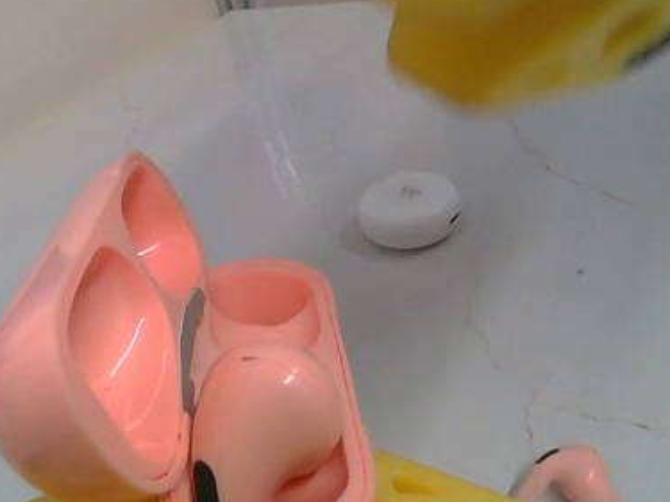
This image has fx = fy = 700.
The side of the image the charging case @ (79,381) must move toward to reach the tiny pink earbud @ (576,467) is the right.
Against the white disc, in depth from the camera, the charging case @ (79,381) is closer.
In this shot, the vertical image direction of the charging case @ (79,381) with respect to the white disc is down.
The vertical direction in the picture that takes the white disc to the tiny pink earbud is down.
toward the tiny pink earbud, the camera-relative depth direction for the white disc: closer
Moving the charging case @ (79,381) over to the white disc requires a horizontal shift in the frame to the right.
